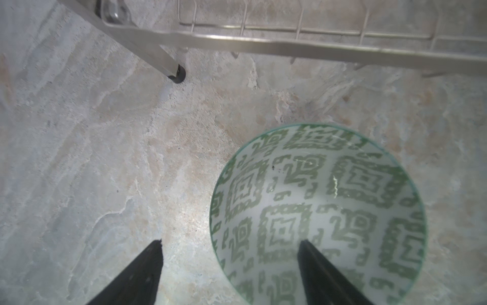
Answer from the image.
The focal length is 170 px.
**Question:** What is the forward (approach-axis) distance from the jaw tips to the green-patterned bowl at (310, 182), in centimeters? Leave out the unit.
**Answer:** 6

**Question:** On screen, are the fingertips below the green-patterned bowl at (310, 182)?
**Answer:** yes

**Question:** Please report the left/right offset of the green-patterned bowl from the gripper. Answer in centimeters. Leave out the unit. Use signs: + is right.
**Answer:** 7

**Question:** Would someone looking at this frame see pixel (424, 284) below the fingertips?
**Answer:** yes

